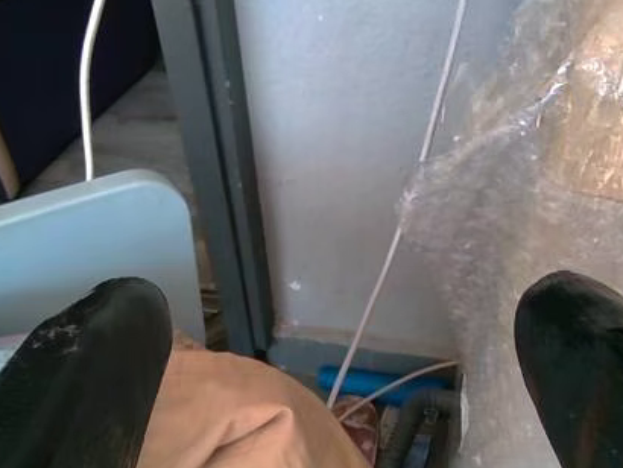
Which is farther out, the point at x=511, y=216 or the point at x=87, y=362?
The point at x=511, y=216.
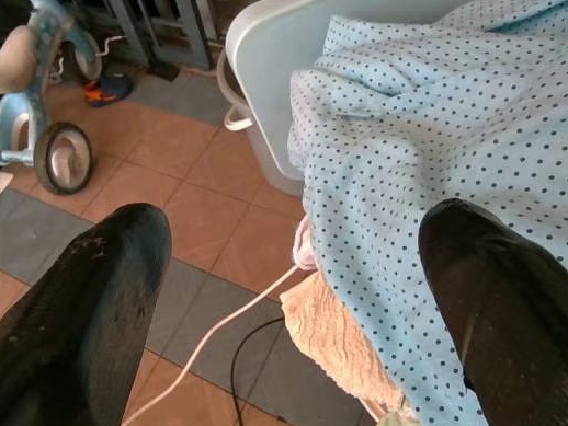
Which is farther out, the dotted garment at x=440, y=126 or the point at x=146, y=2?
The point at x=146, y=2.
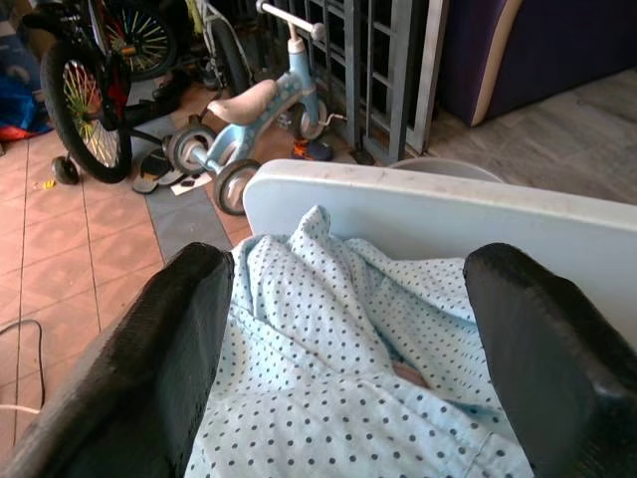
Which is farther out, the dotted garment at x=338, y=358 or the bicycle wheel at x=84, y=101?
The bicycle wheel.
